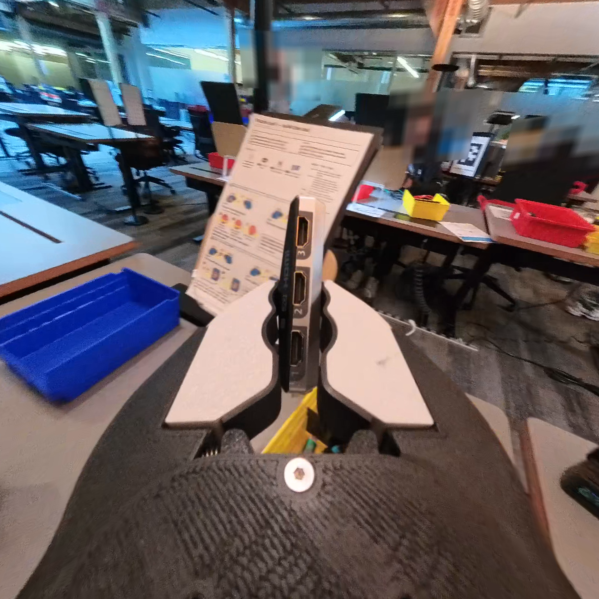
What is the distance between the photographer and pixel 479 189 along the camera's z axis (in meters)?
2.739

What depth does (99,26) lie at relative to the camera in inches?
194.89

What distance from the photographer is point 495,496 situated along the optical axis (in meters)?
0.051

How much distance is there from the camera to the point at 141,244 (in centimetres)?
246.5

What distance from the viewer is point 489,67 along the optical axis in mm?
4919

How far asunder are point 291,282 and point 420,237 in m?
1.640

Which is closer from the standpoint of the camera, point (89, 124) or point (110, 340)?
point (110, 340)

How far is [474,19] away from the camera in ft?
13.738

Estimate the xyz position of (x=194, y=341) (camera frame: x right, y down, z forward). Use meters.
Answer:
(-0.037, 0.015, 0.087)

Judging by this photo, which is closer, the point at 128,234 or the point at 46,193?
the point at 128,234

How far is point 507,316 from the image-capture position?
204.9 centimetres

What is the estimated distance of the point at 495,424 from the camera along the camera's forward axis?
528 millimetres

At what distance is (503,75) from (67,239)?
748.2 centimetres

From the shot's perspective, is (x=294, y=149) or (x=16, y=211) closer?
(x=294, y=149)

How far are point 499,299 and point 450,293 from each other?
1.580ft

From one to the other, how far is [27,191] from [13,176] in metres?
0.674

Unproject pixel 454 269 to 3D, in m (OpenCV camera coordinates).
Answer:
(1.497, -0.290, 2.424)

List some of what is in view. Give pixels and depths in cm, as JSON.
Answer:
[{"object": "switch", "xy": [299, 291], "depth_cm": 11.5}]
